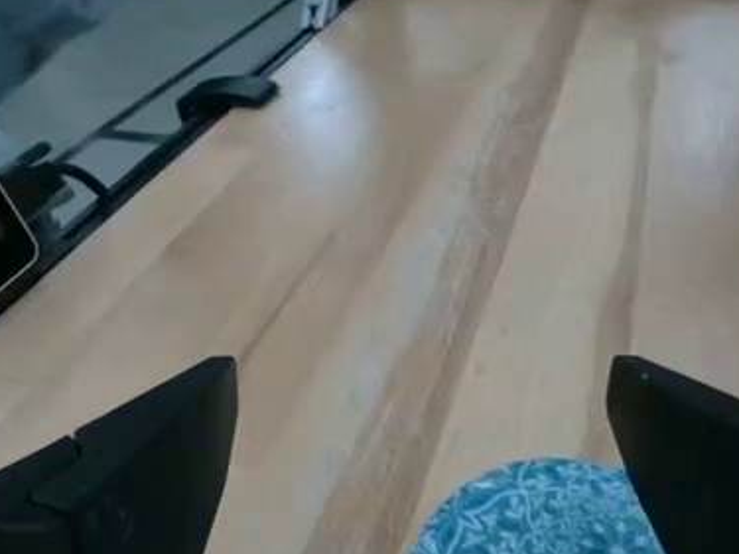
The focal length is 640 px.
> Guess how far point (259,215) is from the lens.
The distance between the lens and point (259,215) is 29 centimeters.
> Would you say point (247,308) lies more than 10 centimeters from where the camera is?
Yes.
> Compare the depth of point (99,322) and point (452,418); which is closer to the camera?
In this photo, of point (99,322) and point (452,418), the one closer to the camera is point (452,418).
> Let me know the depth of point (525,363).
Measured from the camera, point (525,363) is 20 centimeters away.
